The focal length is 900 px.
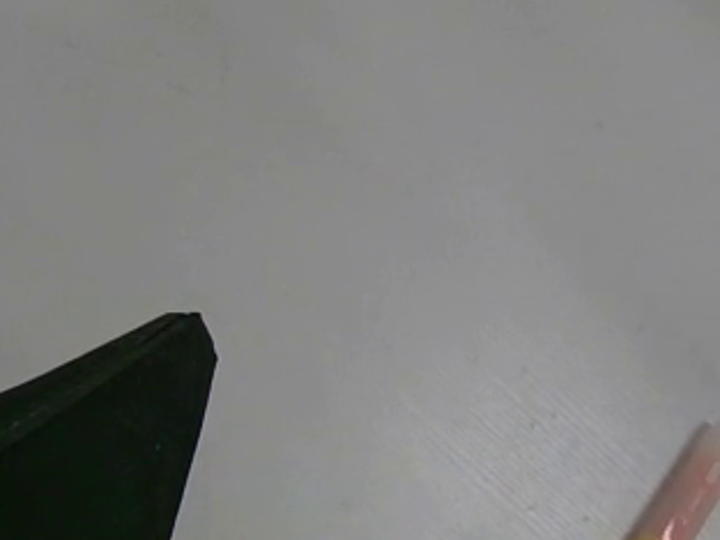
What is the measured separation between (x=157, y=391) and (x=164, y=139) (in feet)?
0.997

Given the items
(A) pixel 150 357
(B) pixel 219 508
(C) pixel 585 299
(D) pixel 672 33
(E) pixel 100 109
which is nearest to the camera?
(A) pixel 150 357

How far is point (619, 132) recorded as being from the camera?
480mm

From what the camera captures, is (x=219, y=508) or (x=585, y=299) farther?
(x=585, y=299)

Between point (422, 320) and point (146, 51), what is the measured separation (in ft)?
0.585

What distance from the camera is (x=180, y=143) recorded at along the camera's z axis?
0.425 m

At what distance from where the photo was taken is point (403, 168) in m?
0.446

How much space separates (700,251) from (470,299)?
13.9cm

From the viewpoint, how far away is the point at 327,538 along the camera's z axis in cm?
39.2

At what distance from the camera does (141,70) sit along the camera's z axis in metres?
0.430

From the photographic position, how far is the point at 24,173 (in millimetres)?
407

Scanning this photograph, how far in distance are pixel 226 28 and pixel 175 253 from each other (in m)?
0.115

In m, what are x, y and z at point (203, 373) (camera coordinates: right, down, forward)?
(-0.025, 0.017, 0.155)

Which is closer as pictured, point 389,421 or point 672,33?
point 389,421

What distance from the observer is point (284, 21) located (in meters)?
0.453

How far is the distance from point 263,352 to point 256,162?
8.9cm

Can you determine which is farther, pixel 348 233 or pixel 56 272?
pixel 348 233

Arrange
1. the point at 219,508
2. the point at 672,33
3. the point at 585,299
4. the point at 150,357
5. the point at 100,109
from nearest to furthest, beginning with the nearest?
the point at 150,357 → the point at 219,508 → the point at 100,109 → the point at 585,299 → the point at 672,33

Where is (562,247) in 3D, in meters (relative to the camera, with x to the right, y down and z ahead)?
(0.104, -0.012, 0.453)

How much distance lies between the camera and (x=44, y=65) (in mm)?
421

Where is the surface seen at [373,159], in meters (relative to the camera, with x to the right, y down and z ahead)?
(0.008, -0.054, 0.443)

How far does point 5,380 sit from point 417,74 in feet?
0.768

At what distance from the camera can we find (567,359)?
1.435 feet
